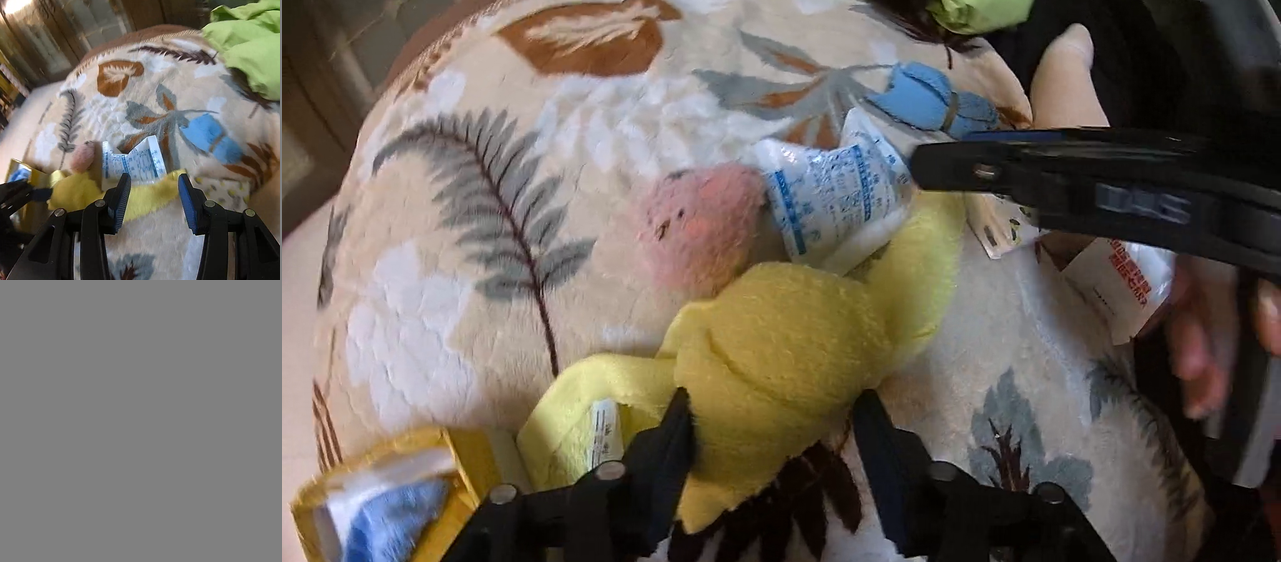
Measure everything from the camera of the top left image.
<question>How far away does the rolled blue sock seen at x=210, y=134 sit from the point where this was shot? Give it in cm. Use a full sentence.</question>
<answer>In this image, the depth of the rolled blue sock seen at x=210, y=134 is roughly 15 centimetres.</answer>
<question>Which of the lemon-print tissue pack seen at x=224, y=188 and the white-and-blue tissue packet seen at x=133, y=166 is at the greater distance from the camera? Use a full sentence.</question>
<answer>Of the lemon-print tissue pack seen at x=224, y=188 and the white-and-blue tissue packet seen at x=133, y=166, the more distant from the viewpoint is the white-and-blue tissue packet.</answer>
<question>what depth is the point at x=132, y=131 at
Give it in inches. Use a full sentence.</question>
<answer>Along the camera's viewing axis, the point at x=132, y=131 is 8 inches out.</answer>
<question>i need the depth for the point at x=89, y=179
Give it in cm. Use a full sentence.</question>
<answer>The point at x=89, y=179 has a depth from the camera of 17 centimetres.</answer>
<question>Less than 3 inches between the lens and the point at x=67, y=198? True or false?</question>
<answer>False</answer>
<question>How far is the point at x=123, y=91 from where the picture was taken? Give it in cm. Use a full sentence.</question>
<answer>The point at x=123, y=91 lies at roughly 25 centimetres from the camera.</answer>
